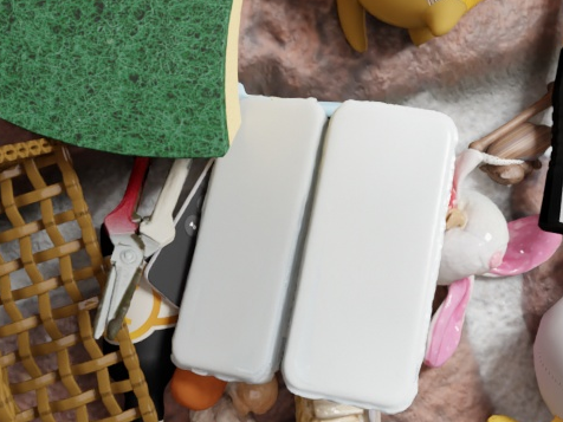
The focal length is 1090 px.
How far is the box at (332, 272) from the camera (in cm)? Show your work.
Endpoints: (352, 100), (300, 397)
Physical size ≈ 20.9 cm
Apparent size = √((352 - 300)² + (397 - 100)²) = 302 px
Distance from the camera = focal length · physical size / apparent size = 1090 · 20.9 / 302 = 75.4 cm
